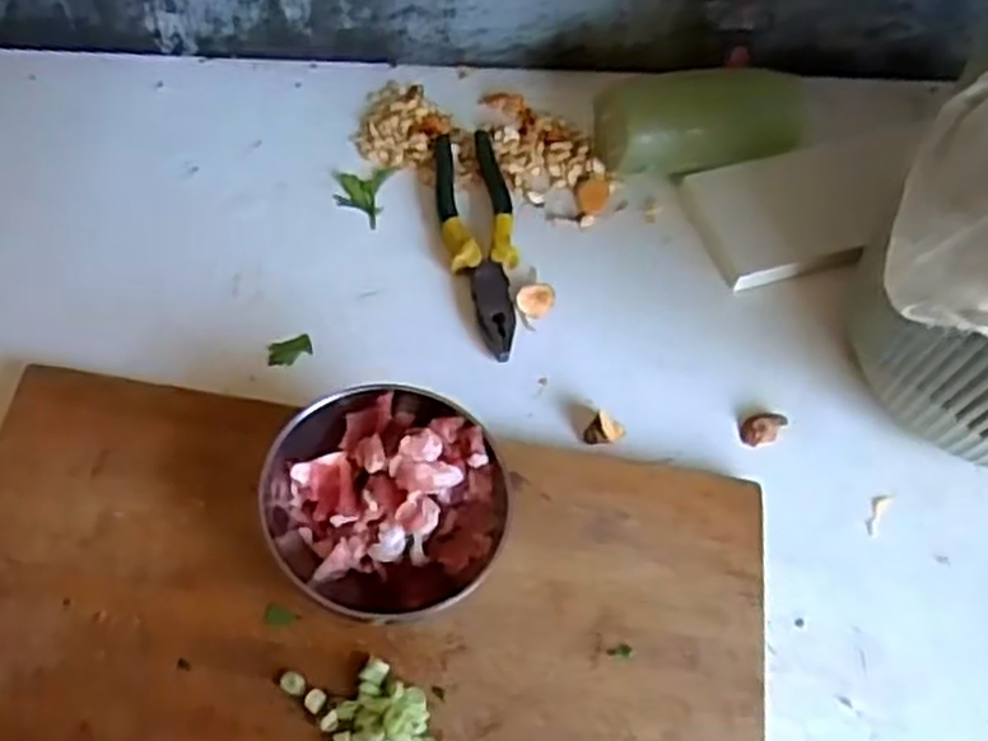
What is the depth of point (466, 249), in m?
0.673
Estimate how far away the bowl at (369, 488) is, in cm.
53.7
